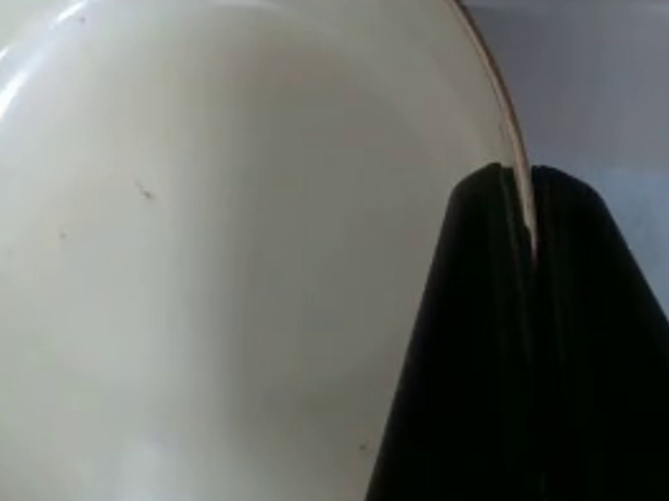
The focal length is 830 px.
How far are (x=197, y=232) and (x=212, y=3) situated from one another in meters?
0.045

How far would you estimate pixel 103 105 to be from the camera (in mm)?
175

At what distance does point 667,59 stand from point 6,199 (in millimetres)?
503

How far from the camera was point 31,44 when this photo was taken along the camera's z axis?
6.95 inches

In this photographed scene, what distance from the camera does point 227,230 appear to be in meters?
0.168

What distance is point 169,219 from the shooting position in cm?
17.2

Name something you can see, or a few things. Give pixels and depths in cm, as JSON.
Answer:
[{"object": "plate", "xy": [136, 245], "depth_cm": 17.4}]

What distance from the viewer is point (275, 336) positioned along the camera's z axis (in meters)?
0.165

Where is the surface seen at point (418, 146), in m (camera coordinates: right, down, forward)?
(0.016, -0.019, 0.151)

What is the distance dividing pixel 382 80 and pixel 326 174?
0.068 feet

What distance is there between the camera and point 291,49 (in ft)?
0.526

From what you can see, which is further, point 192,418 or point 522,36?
point 522,36

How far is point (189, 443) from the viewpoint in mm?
170

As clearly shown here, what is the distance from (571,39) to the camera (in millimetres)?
599

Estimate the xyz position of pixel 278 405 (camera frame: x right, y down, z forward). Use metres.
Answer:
(-0.010, 0.030, 0.164)

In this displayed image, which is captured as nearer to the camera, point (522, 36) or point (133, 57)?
point (133, 57)

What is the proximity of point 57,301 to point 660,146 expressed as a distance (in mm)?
485
